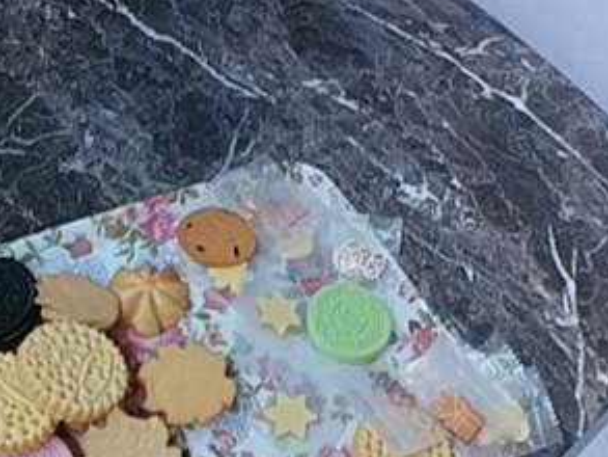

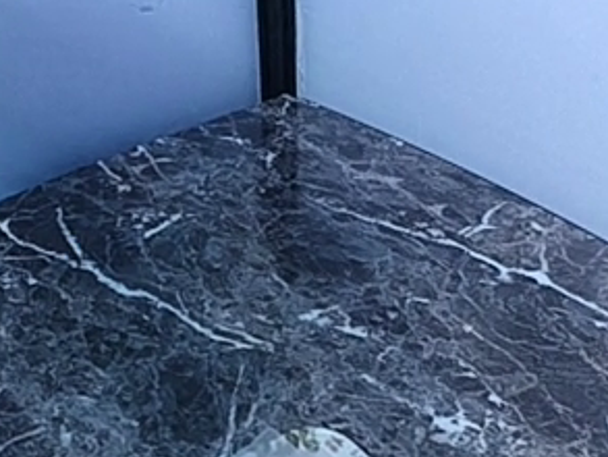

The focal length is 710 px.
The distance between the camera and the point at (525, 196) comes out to 61 cm.
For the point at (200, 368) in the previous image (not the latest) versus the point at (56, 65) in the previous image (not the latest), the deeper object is the point at (56, 65) in the previous image (not the latest).
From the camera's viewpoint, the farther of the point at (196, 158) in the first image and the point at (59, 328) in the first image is the point at (196, 158) in the first image.
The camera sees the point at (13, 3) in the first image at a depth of 51 cm.
